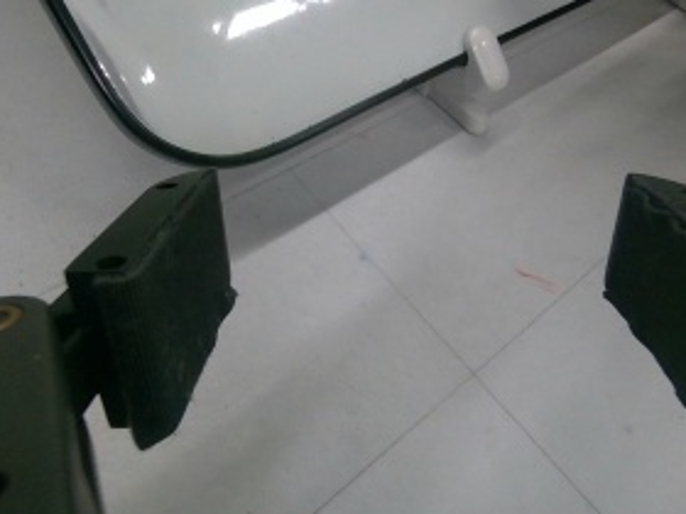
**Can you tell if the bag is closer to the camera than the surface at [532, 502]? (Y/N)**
I can't spot any bag.

**Give a pixel on the small white clip, and its distance along the optical axis in cm.**
[486, 57], 18.1 cm

